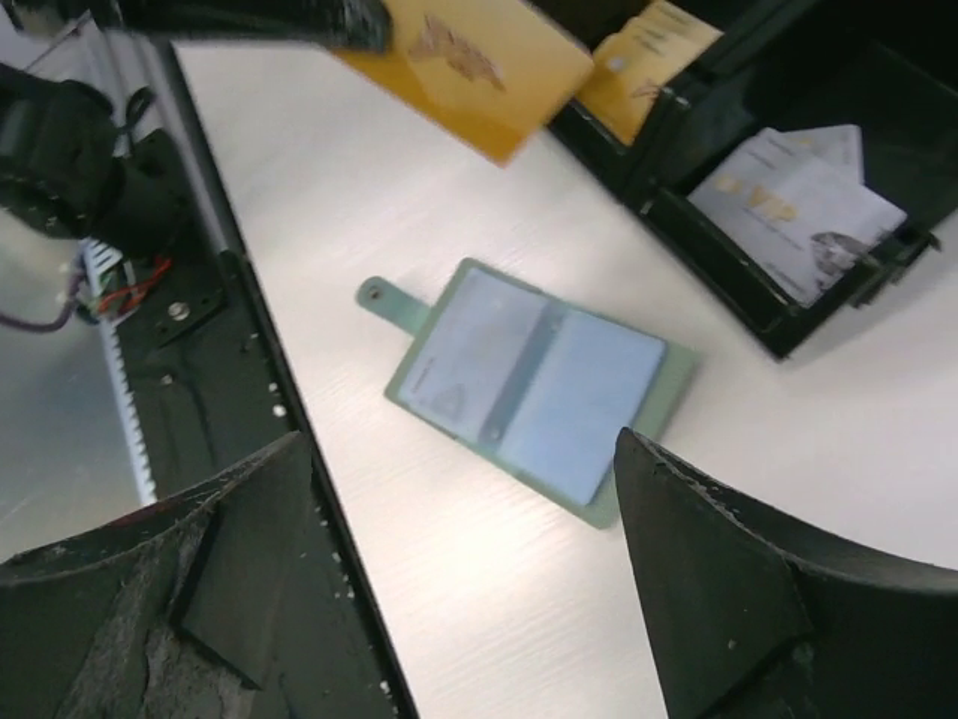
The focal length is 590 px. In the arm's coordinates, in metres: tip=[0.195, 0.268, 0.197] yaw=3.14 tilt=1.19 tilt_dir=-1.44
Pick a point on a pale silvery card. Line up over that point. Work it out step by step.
Pale silvery card: pixel (836, 143)
Spot straight below the gripper: (571, 497)
Gap right in the image ≈ 0.153 m
Gap up in the image ≈ 0.181 m
Image right, in the arm's axes = (cos(yaw), sin(yaw)) = (cos(3.14), sin(3.14)) = (-1.000, 0.002)
Image up, in the arm's axes = (-sin(yaw), cos(yaw)) = (-0.002, -1.000)
Move = gap right × image right + gap up × image up = 0.153 × (-1.000, 0.002) + 0.181 × (-0.002, -1.000) = (-0.153, -0.181) m
New position = tip + move = (0.195, 0.268) + (-0.153, -0.181) = (0.042, 0.087) m
Distance to move = √((-0.153)² + (-0.181)²) = 0.237 m
Lined up before moving (within 0.02 m)? 0.237 ≥ 0.02, so no
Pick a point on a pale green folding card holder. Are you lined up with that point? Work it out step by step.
Pale green folding card holder: pixel (511, 423)
Spot straight below the gripper: (571, 497)
Gap right in the image ≈ -0.033 m
Gap up in the image ≈ 0.043 m
Image right, in the arm's axes = (cos(yaw), sin(yaw)) = (cos(3.14), sin(3.14)) = (-1.000, 0.002)
Image up, in the arm's axes = (-sin(yaw), cos(yaw)) = (-0.002, -1.000)
Move = gap right × image right + gap up × image up = -0.033 × (-1.000, 0.002) + 0.043 × (-0.002, -1.000) = (0.033, -0.043) m
New position = tip + move = (0.195, 0.268) + (0.033, -0.043) = (0.228, 0.225) m
Distance to move = √(0.033² + (-0.043)²) = 0.054 m
Lined up (within 0.02 m)? 0.054 ≥ 0.02, so no
